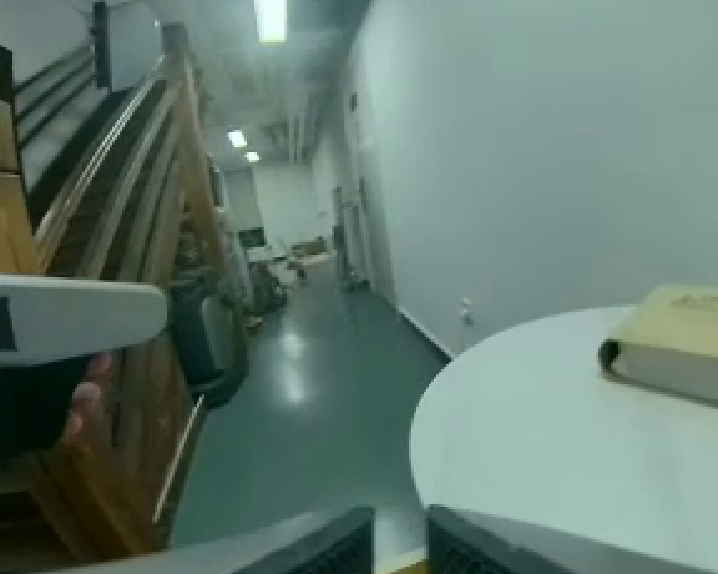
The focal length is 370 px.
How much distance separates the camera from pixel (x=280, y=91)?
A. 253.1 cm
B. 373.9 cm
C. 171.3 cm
B
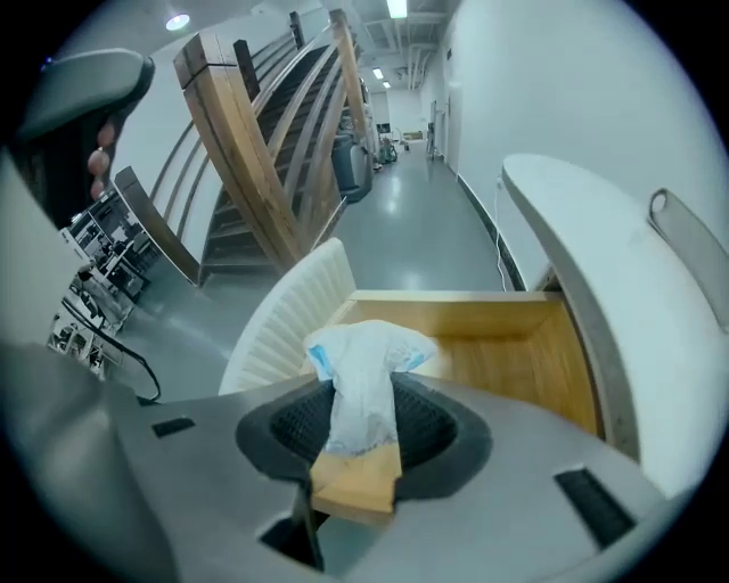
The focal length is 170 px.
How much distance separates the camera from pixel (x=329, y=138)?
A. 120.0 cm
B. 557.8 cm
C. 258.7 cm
A
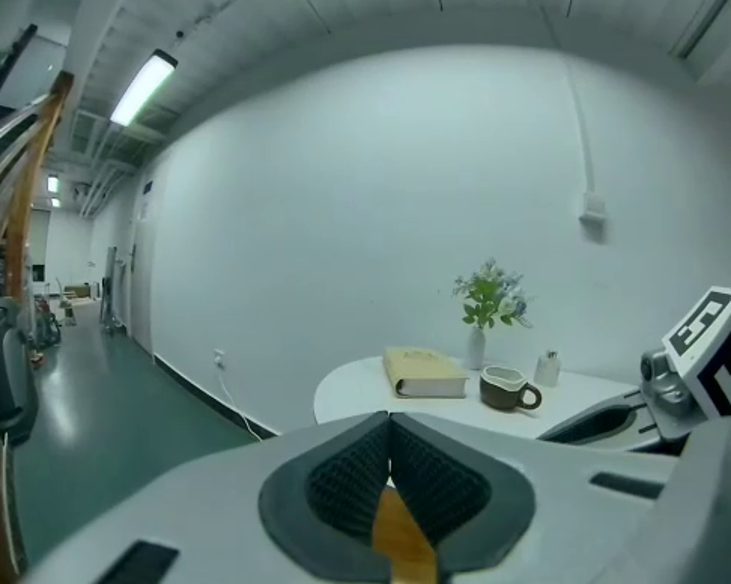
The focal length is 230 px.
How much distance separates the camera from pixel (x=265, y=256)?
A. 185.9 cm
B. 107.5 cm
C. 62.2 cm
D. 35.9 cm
B
